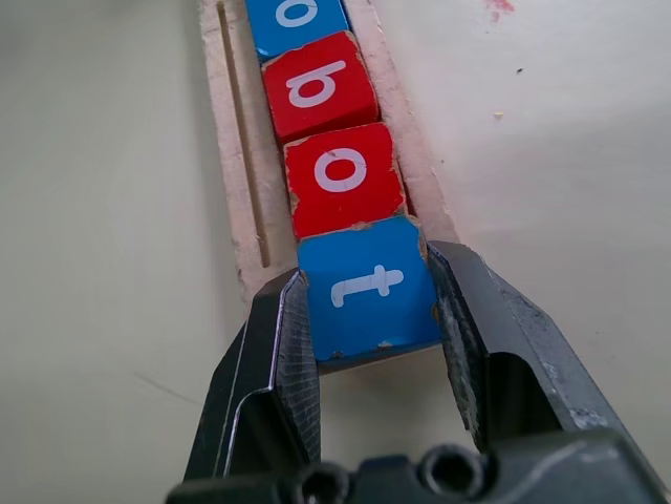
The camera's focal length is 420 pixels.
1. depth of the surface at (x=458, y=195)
about 4.8in
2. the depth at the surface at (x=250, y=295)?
about 4.4in
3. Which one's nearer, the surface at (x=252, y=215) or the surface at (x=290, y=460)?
the surface at (x=290, y=460)
